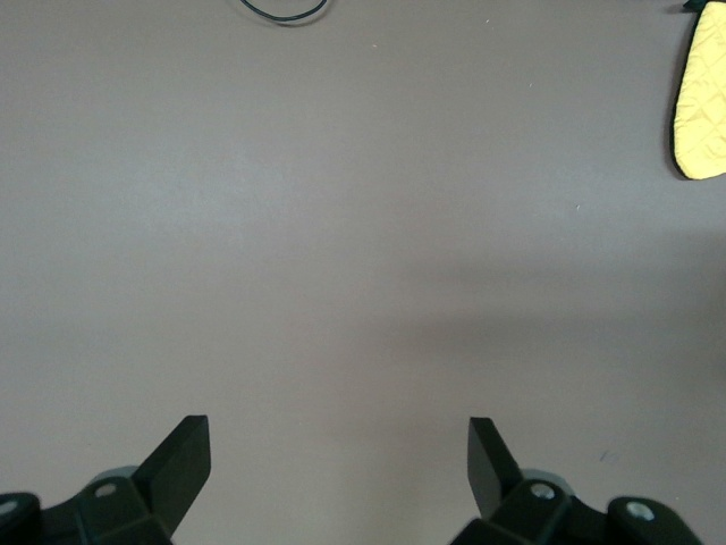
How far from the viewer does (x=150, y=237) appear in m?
0.606

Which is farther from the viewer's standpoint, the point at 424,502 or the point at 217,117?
the point at 424,502

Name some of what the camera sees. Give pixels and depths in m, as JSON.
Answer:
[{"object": "brown table", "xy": [364, 227], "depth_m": 0.614}]

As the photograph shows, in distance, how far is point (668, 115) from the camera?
61.0 cm

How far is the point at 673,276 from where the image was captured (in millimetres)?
637

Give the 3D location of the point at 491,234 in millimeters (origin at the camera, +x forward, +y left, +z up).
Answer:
(621, -177, 61)

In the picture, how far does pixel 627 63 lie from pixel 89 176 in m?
0.755

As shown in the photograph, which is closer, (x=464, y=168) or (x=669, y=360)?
(x=464, y=168)

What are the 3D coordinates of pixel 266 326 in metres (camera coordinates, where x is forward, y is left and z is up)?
(0.625, 0.143, -0.070)

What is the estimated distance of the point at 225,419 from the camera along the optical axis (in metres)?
0.640

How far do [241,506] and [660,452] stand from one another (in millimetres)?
645

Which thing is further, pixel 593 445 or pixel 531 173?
pixel 593 445

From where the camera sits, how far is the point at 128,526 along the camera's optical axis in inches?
3.55

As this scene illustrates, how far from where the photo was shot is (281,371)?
2.079 ft

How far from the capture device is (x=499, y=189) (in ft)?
2.014

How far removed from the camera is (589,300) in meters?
0.637

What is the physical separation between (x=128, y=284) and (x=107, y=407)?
184 millimetres

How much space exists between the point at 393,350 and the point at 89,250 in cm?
44.8
